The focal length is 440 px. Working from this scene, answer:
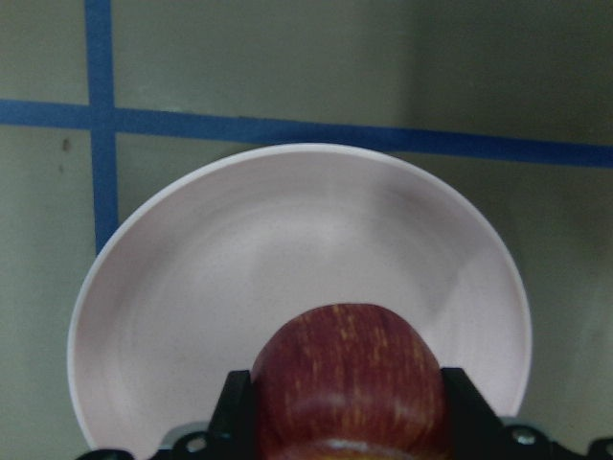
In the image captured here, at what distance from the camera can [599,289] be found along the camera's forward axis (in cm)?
22.4

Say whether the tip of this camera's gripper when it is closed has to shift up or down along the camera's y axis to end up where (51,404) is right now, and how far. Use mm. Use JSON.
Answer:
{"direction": "down", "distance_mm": 28}

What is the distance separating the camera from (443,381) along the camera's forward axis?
143 mm

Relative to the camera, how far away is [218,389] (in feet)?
0.712

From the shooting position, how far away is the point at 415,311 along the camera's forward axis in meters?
0.214

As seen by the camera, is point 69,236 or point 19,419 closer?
point 69,236

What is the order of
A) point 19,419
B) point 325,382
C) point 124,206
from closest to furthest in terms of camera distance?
point 325,382, point 124,206, point 19,419

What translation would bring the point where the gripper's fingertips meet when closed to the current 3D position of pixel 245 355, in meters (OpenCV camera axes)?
(-0.043, 0.002, 0.053)

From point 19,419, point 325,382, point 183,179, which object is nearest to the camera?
point 325,382

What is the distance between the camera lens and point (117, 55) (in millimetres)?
178

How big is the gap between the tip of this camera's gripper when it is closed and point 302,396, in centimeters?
4.0

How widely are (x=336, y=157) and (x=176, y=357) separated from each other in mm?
121

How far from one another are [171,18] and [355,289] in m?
0.140

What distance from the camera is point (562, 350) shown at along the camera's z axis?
0.762ft

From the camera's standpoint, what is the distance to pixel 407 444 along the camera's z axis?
0.119m

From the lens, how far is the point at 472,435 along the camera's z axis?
11.9cm

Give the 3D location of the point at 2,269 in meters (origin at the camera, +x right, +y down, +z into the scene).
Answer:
(-0.138, 0.018, 0.197)

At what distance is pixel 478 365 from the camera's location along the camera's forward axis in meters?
0.214

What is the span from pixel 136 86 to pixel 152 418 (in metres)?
0.153

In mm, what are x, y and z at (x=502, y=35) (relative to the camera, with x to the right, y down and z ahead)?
(81, -82, 187)

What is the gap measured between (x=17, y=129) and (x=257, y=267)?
0.115 metres

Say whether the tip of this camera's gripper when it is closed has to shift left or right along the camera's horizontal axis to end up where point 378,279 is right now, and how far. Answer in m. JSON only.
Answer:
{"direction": "right", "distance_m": 0.020}

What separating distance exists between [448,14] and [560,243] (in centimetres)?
12.0

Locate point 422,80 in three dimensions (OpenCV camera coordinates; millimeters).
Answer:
(48, -64, 190)

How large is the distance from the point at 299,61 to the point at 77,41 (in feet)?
0.290

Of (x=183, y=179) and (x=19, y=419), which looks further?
(x=19, y=419)

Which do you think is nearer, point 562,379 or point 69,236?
point 69,236
